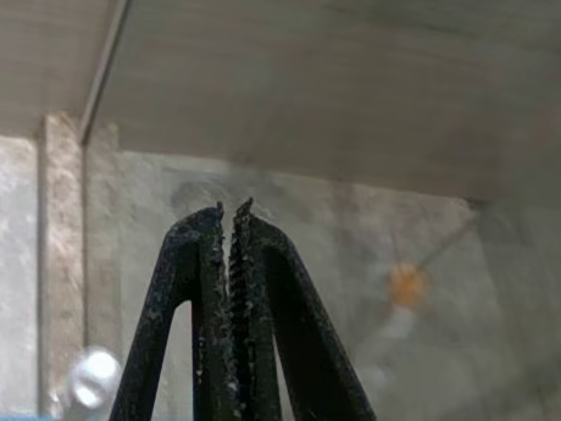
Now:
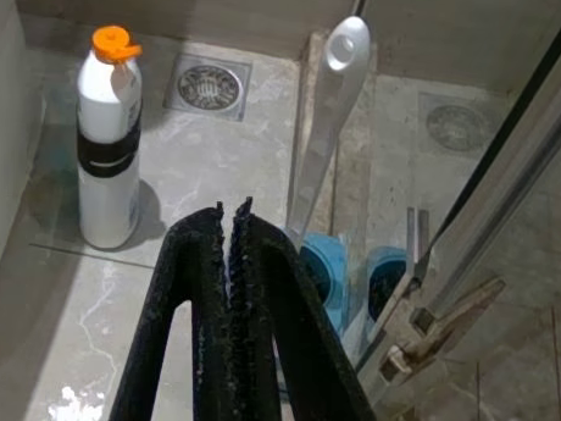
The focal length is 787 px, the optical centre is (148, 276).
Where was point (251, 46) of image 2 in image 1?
out of view
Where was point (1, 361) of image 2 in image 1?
out of view
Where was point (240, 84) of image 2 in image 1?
out of view
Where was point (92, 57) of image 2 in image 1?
out of view
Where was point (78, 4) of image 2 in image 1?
out of view
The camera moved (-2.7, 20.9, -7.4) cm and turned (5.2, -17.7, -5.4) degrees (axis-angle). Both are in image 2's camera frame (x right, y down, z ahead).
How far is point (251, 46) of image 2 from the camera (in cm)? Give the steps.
In image 1: out of view, so can't triangulate
Depth ≈ 104.4 cm
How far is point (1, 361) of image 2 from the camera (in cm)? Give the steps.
In image 1: out of view, so can't triangulate
Depth ≈ 79.5 cm
